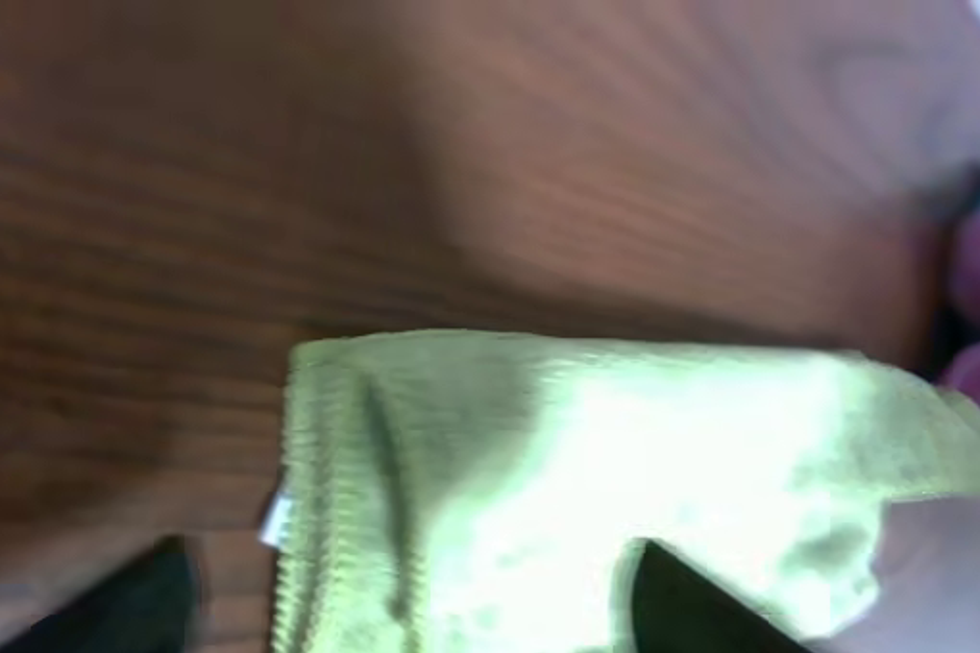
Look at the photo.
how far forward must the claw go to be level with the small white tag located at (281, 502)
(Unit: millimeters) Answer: 29 millimeters.
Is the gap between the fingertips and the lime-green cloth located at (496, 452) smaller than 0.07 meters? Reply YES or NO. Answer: YES.
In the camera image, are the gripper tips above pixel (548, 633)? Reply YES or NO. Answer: YES.
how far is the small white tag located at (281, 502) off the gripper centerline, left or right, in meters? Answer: Left 0.024 meters.
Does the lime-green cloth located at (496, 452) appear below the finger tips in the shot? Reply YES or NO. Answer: NO.
